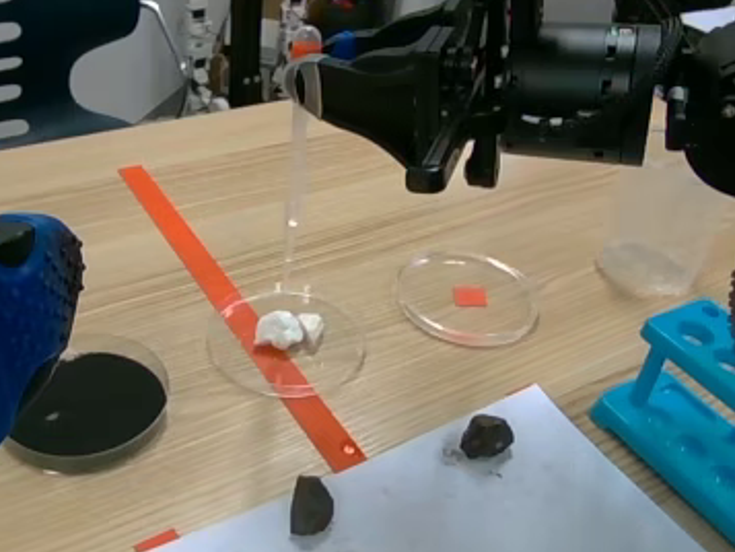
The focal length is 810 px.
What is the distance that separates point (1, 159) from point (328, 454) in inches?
14.58

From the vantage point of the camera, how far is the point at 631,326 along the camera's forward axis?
1.746ft

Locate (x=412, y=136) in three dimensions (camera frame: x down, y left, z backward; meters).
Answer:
(-0.059, -0.019, -0.346)

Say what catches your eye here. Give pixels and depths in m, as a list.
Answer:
- white-mineral dish [338,361]: 0.472 m

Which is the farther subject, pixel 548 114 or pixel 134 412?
pixel 134 412

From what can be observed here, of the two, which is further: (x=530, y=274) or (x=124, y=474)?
(x=530, y=274)

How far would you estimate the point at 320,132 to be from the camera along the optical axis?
696 mm

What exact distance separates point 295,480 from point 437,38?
0.723 ft

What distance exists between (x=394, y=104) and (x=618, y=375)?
242mm

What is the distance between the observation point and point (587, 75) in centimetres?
32.9

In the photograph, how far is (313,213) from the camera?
1.954 ft

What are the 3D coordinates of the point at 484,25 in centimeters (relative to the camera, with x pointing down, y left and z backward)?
(-10.4, -4.8, -33.4)

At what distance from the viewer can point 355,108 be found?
0.36m

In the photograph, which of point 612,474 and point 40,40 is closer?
point 612,474

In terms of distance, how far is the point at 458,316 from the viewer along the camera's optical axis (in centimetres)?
51.8

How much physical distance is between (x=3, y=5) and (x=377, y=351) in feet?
2.93

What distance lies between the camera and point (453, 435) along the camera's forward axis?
437mm

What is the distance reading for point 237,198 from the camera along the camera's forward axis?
23.61 inches
